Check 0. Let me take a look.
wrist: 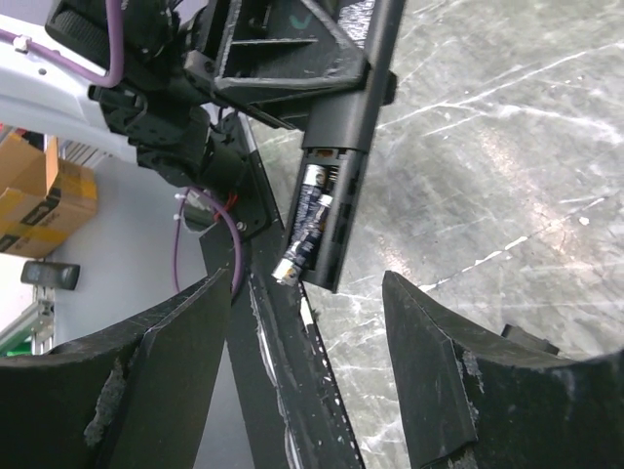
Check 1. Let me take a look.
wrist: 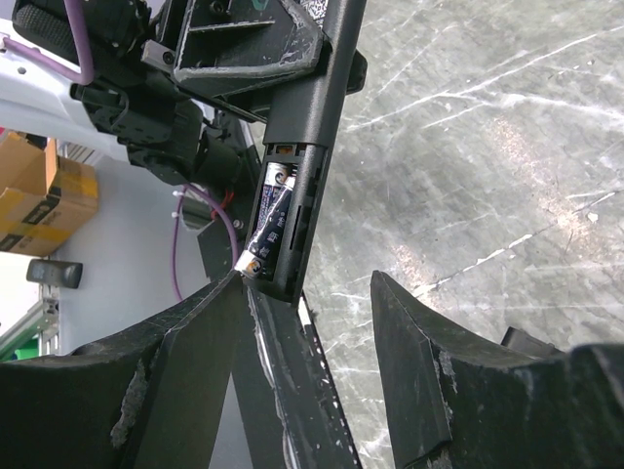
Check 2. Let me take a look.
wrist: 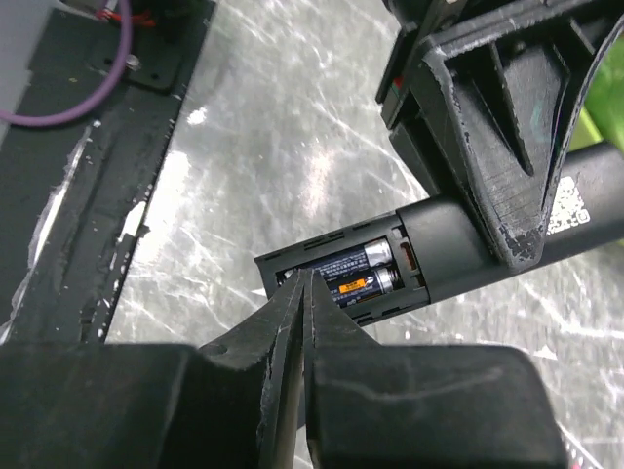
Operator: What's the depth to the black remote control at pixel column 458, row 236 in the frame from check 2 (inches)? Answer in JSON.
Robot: {"estimate_in": 5.7}
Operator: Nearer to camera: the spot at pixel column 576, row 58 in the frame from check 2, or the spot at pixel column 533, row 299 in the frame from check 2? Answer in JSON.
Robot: {"estimate": "spot at pixel column 576, row 58 in the frame from check 2"}
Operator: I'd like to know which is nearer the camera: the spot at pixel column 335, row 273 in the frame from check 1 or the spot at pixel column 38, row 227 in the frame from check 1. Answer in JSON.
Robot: {"estimate": "spot at pixel column 335, row 273 in the frame from check 1"}
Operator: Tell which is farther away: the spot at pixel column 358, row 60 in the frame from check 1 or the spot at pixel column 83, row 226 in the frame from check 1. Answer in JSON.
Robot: {"estimate": "spot at pixel column 83, row 226 in the frame from check 1"}
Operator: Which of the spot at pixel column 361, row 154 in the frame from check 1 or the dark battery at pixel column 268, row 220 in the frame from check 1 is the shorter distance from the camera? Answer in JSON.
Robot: {"estimate": "dark battery at pixel column 268, row 220 in the frame from check 1"}
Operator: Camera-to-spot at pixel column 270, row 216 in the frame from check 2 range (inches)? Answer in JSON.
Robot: {"estimate_in": 13.9}
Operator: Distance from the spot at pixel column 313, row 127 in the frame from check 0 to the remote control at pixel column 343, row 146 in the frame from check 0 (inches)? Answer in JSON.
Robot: {"estimate_in": 0.9}
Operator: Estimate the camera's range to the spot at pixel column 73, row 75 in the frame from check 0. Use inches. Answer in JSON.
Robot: {"estimate_in": 11.7}
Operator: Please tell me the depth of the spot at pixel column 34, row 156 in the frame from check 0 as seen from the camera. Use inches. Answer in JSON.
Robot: {"estimate_in": 27.0}
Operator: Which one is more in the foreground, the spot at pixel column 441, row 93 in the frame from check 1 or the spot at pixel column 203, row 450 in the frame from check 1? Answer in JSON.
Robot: {"estimate": "spot at pixel column 203, row 450 in the frame from check 1"}
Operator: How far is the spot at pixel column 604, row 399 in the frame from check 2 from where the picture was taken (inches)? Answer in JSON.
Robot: {"estimate_in": 16.0}
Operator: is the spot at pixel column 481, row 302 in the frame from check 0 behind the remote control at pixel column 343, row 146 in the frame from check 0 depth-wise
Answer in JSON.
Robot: {"estimate": true}
